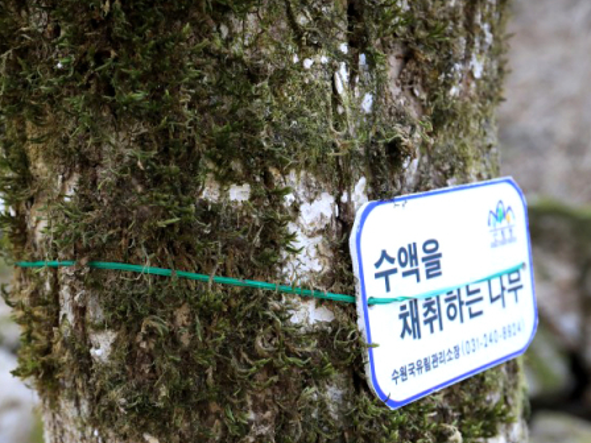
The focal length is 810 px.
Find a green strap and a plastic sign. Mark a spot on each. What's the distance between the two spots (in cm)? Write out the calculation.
Green strap: pixel (255, 284), depth ~ 36.6 cm
Plastic sign: pixel (443, 286), depth ~ 40.4 cm
Difference across the image ~ 9.6 cm
Depth difference = 40.4 - 36.6 = 3.8 cm
Total distance = sqrt(difference across the image**2 + depth difference**2) = sqrt(9.6**2 + 3.8**2) = 10.3 cm
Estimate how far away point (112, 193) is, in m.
0.365
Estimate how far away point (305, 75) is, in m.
0.367
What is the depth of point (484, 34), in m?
0.437
